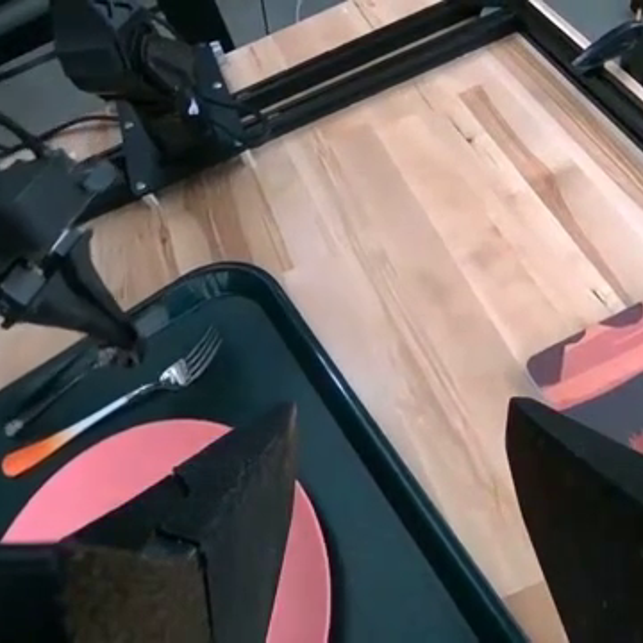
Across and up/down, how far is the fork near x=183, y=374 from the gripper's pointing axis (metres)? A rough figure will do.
left by 0.15 m, down by 0.15 m
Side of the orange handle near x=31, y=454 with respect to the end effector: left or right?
left
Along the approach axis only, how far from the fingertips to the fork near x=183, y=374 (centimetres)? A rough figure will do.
33 cm
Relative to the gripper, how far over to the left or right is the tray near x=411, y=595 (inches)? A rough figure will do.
right by 1 in
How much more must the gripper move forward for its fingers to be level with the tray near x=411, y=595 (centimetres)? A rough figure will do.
17 cm
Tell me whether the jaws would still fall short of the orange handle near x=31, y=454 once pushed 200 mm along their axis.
yes
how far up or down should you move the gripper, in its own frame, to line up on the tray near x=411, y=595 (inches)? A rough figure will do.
down by 9 in
